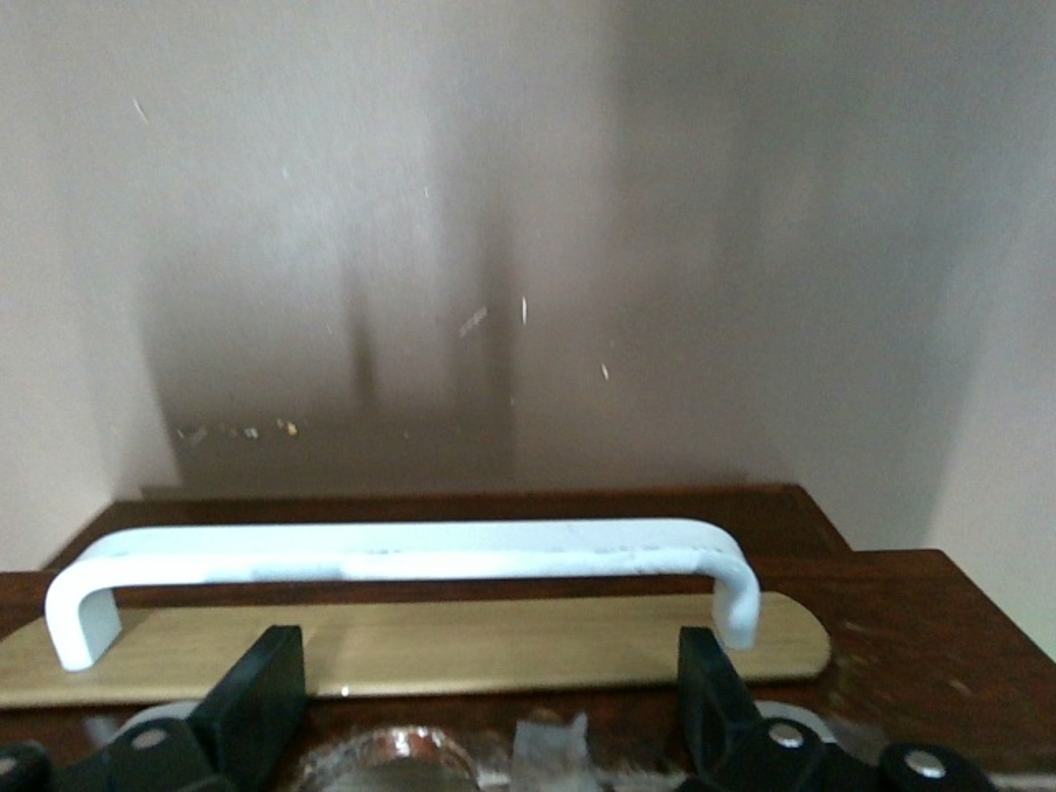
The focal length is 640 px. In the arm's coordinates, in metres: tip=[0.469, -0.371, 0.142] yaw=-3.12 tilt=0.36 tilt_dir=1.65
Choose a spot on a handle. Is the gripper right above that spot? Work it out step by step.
Handle: pixel (396, 550)
Spot straight below the gripper: (502, 398)
Offset right in the image ~ -0.020 m
Offset up in the image ~ 0.031 m (measured parallel to the ground, though from here the point appears below the landing spot)
Image right, in the arm's axes = (cos(yaw), sin(yaw)) = (cos(-3.12), sin(-3.12)) = (-1.000, -0.022)
Image up, in the arm's axes = (-sin(yaw), cos(yaw)) = (0.022, -1.000)
Move = offset right * image right + offset up * image up = -0.020 * (-1.000, -0.022) + 0.031 * (0.022, -1.000) = (0.021, -0.031) m
Goal = tip + move = (0.469, -0.371) + (0.021, -0.031) = (0.490, -0.402) m
Length of the move = sqrt(0.021**2 + (-0.031)**2) = 0.037 m
Lined up (within 0.02 m)? 0.037 >= 0.02, so no
